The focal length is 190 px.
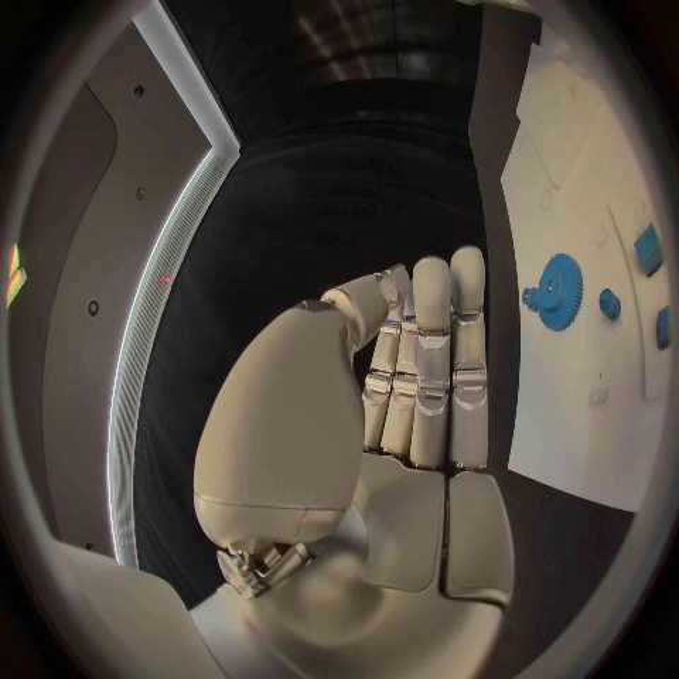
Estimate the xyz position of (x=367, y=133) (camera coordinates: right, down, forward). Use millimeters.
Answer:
(147, -1000, 901)

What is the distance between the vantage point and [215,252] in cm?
93.1

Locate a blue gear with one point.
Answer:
[558, 290]

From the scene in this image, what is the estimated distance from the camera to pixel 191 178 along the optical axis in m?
0.97

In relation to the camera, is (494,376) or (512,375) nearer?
(512,375)

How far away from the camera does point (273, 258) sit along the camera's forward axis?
2.631 feet

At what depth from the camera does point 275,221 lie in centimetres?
86.2

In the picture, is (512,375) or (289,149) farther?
(289,149)

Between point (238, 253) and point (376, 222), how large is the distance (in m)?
0.70

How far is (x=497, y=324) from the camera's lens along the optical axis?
0.26 meters

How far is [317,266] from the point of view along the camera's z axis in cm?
73.6

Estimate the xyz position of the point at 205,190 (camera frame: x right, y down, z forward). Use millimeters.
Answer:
(-1053, -922, 1078)

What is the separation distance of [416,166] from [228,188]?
126.9 centimetres

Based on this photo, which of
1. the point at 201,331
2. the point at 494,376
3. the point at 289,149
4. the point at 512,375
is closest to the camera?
the point at 512,375

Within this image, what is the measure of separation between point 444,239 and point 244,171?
4.578ft

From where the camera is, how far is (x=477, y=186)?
67.9 cm

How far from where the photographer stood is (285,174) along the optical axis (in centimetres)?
95.2

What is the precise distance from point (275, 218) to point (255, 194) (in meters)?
0.31
